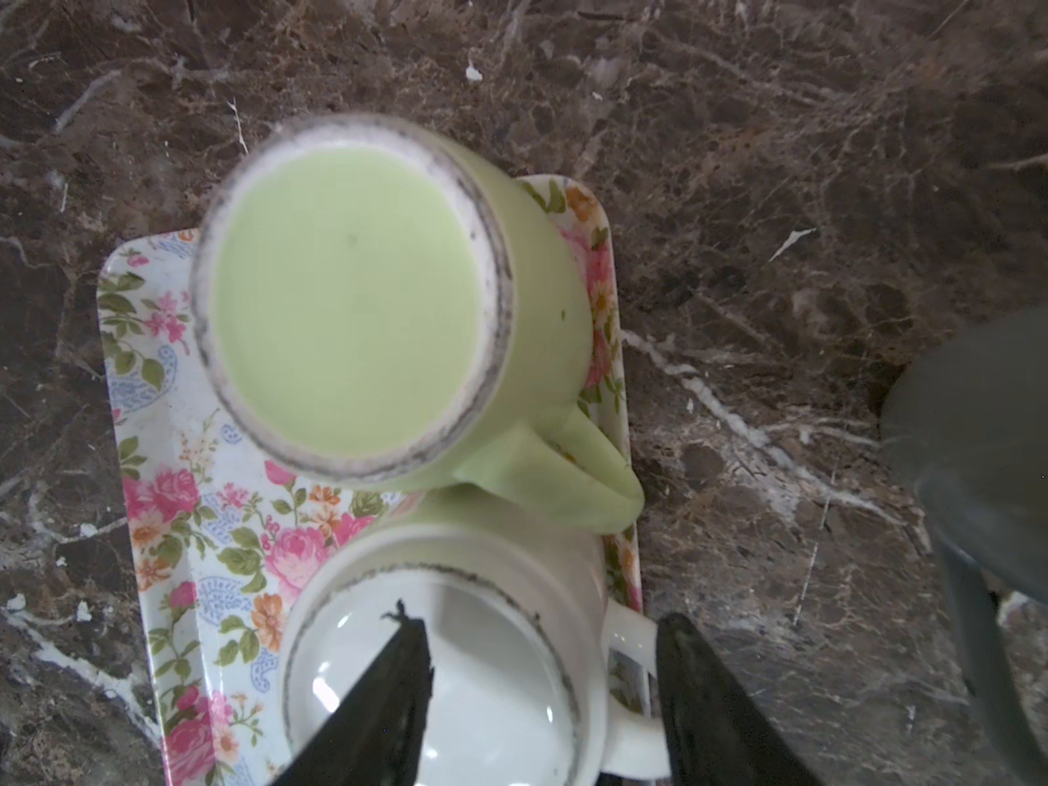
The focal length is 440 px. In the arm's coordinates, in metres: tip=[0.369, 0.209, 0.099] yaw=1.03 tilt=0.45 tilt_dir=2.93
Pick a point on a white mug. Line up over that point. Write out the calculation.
White mug: pixel (495, 680)
Going straight down, the gripper lands at: (542, 637)
Offset right in the picture: about -0.010 m
Offset up in the picture: about -0.011 m
Picture right, in the arm's axes = (cos(yaw), sin(yaw)) = (cos(1.03), sin(1.03)) = (0.515, 0.857)
Picture up, in the arm's axes = (-sin(yaw), cos(yaw)) = (-0.857, 0.515)
Move = offset right * picture right + offset up * picture up = -0.010 * (0.515, 0.857) + (-0.011) * (-0.857, 0.515) = (0.004, -0.014) m
New position = tip + move = (0.369, 0.209) + (0.004, -0.014) = (0.373, 0.195) m
Length of the move = sqrt(0.004^2 + (-0.014)^2) = 0.015 m
Lined up to begin with (within 0.02 m)? 0.015 < 0.02, so yes
